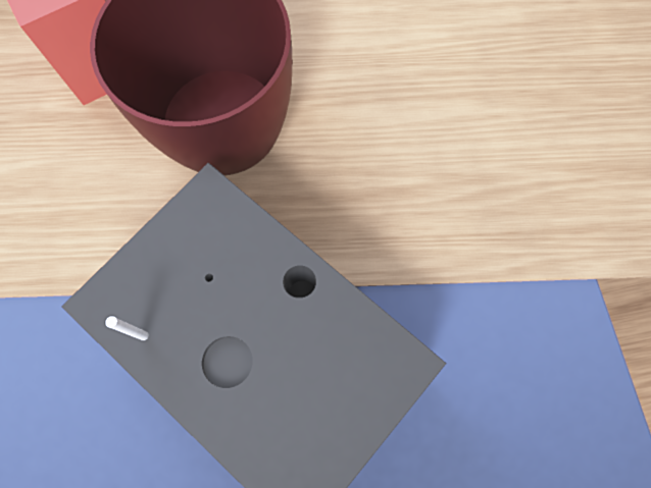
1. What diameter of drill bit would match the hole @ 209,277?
about 5mm
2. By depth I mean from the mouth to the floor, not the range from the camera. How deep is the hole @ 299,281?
about 35mm
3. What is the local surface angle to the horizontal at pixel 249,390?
about 0 deg
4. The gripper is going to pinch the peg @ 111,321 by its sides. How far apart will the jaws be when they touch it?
about 5mm
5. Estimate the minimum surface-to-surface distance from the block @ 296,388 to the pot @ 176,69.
about 10mm
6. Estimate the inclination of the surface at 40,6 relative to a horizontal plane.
about 0 deg
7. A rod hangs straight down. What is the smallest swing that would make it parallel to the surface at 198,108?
about 90 deg
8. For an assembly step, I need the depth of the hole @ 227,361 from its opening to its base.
about 5mm
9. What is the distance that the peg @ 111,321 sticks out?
about 44mm
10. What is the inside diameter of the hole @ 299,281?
about 18mm
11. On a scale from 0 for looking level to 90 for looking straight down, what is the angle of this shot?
about 73 deg
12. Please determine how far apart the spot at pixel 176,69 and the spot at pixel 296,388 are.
about 242mm
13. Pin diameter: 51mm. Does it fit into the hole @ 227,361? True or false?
false
